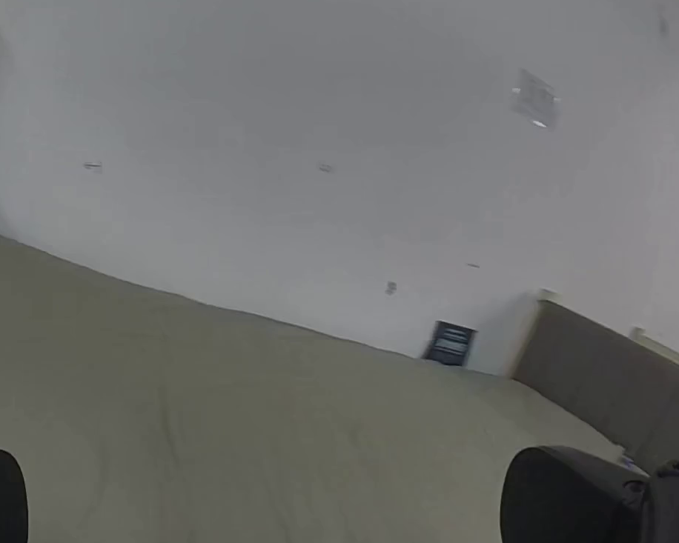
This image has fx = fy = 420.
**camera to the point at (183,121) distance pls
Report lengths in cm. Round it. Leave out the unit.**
105

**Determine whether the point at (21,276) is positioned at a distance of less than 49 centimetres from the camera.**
nope

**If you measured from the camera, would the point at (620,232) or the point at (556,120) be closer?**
point at (556,120)

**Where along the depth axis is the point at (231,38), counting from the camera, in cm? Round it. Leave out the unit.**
103

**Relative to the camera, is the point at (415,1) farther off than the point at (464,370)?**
nope

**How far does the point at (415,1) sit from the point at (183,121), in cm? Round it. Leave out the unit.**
81

